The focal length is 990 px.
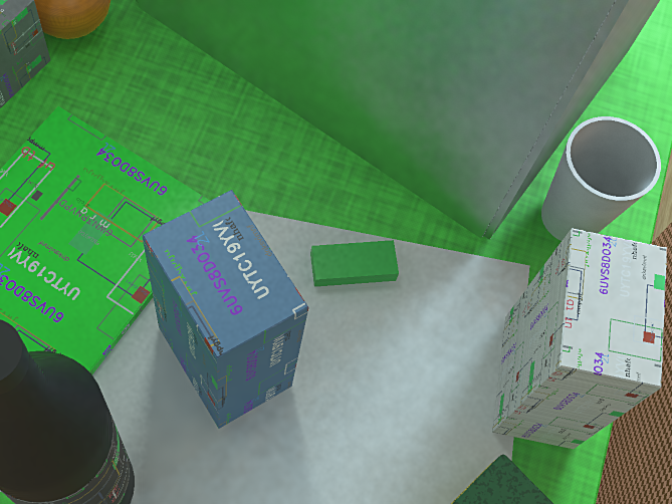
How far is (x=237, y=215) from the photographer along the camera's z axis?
0.605 m

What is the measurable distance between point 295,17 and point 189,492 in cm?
35.3

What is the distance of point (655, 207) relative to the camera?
0.834m

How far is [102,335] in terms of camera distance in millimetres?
728

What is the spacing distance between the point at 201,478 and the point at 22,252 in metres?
0.221

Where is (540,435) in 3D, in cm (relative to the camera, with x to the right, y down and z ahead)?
(14.9, 13.3, 72.3)

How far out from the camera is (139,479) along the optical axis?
0.699m

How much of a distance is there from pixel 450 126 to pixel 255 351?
228mm

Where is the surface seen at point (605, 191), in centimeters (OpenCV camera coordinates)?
(21.7, -4.9, 80.6)

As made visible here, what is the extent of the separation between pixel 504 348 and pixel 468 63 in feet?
0.751

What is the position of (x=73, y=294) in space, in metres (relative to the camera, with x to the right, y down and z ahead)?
(-0.198, 0.032, 0.738)

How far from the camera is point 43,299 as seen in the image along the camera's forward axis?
734 millimetres

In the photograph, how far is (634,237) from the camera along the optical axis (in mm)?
820

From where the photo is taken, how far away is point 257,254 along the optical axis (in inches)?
23.47

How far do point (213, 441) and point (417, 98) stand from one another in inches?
11.34

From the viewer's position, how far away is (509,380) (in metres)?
0.717

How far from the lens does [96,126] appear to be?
31.97 inches
